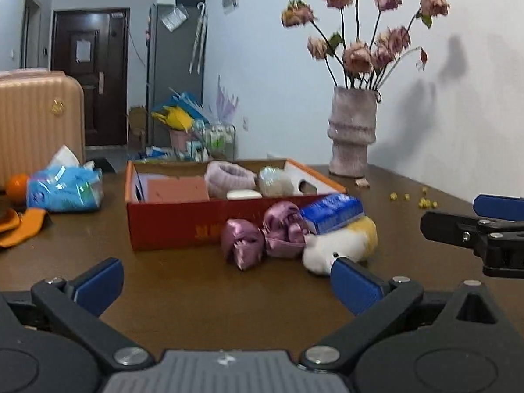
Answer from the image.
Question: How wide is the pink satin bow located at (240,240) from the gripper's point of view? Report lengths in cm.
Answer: I'd say 5.4 cm.

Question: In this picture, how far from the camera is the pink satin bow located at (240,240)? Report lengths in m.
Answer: About 0.395 m.

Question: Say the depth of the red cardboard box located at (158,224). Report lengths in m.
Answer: Close to 0.412 m.

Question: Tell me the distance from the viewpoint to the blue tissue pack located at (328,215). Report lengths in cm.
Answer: Depth: 39.3 cm.

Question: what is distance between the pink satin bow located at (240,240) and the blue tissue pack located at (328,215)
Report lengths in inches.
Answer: About 4.4 in.

